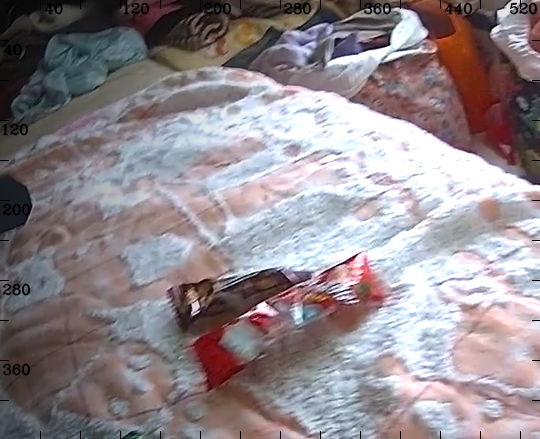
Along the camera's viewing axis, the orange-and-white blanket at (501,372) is two hundred three millimetres out.
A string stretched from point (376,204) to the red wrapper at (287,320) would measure one hundred twenty-seven millimetres.
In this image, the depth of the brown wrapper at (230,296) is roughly two hundred sixty-six millimetres.
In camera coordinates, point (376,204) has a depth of three hundred thirty-one millimetres.
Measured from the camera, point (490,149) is one thousand four hundred fifty-eight millimetres away.
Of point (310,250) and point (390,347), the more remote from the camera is point (310,250).
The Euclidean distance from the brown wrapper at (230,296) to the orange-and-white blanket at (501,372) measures one hundred forty-six millimetres.
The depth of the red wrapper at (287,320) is two hundred thirty-eight millimetres.
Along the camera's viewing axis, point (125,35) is one thousand four hundred ten millimetres out.
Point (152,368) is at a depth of two hundred forty-six millimetres.
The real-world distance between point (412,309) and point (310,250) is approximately eighty-four millimetres.
